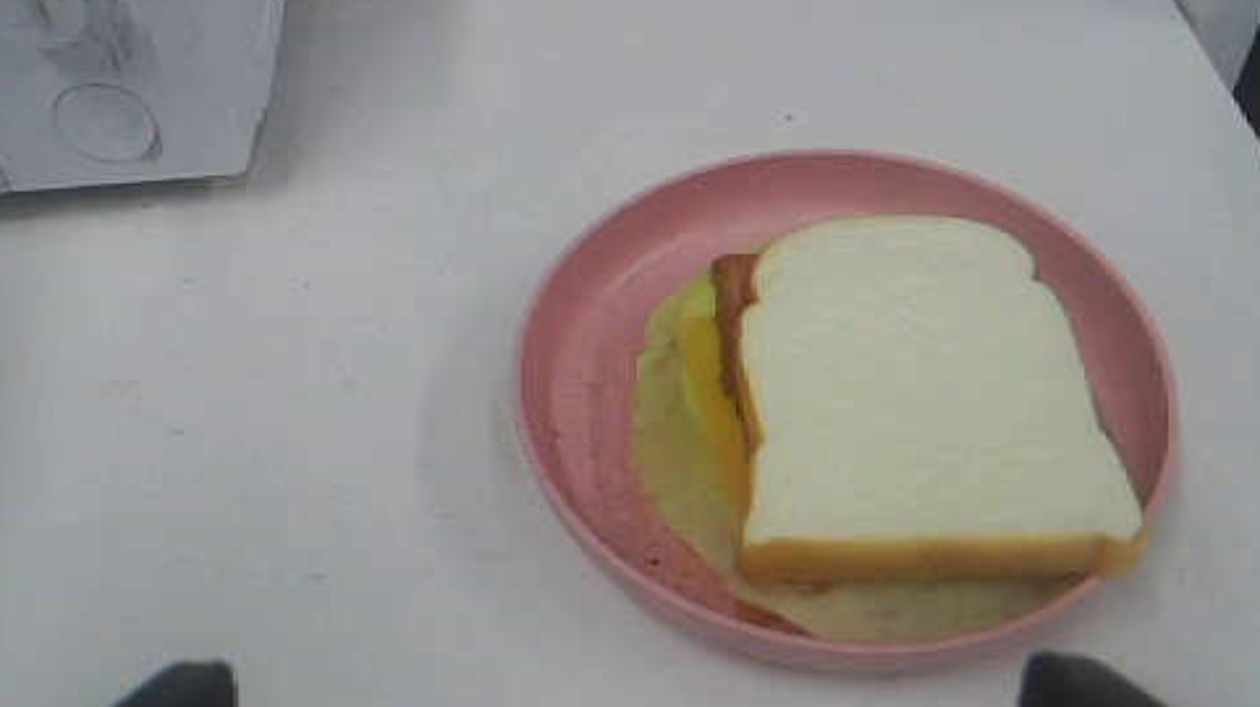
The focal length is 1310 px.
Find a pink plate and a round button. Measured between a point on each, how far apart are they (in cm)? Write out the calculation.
Pink plate: at (580, 344), depth ≈ 46.0 cm
Round button: at (103, 121), depth ≈ 48.8 cm
Difference across the image ≈ 19.6 cm
Depth difference = 48.8 - 46.0 = 2.8 cm
Straight-line distance = √(difference across the image² + depth difference²) = √(19.6² + 2.8²) = 19.8 cm
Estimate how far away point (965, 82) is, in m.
0.562
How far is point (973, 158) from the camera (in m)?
0.532
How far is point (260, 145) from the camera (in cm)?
55.2
